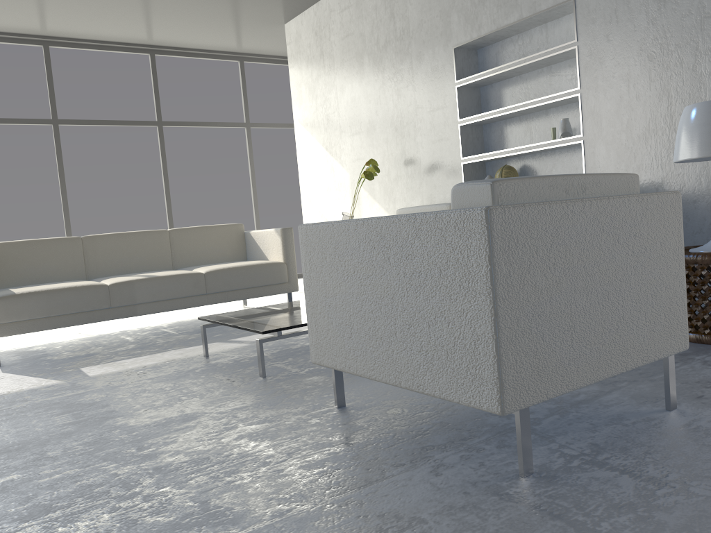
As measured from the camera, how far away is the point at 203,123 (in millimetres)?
6428

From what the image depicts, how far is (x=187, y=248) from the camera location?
436 cm

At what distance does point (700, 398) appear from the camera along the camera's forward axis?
5.76 ft

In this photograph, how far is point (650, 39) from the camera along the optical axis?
297 cm

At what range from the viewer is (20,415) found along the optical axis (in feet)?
7.28

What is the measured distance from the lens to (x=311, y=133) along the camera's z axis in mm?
5637

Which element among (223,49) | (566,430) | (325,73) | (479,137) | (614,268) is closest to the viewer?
(614,268)

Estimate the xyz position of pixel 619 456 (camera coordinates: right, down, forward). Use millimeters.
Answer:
(604, 434, 1408)

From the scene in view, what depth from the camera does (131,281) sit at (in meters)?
3.57

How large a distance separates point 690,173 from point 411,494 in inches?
91.7

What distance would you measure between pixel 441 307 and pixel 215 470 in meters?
0.70

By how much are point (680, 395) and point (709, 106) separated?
1.19 metres

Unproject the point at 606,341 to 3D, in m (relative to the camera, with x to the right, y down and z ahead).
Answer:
(0.60, 0.18, 1.47)

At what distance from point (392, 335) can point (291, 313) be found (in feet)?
4.48

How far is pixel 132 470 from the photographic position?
1.59 meters

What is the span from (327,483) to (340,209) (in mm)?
4099

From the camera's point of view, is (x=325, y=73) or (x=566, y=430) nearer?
(x=566, y=430)

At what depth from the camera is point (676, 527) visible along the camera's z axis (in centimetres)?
109

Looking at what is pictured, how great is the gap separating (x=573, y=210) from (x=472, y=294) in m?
0.32

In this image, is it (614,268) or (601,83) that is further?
(601,83)

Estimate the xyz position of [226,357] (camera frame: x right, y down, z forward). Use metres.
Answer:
(-0.61, 0.43, 2.94)

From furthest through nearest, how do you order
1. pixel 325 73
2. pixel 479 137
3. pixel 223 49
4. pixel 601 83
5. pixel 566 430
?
1. pixel 223 49
2. pixel 325 73
3. pixel 479 137
4. pixel 601 83
5. pixel 566 430

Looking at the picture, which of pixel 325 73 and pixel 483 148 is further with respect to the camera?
pixel 325 73
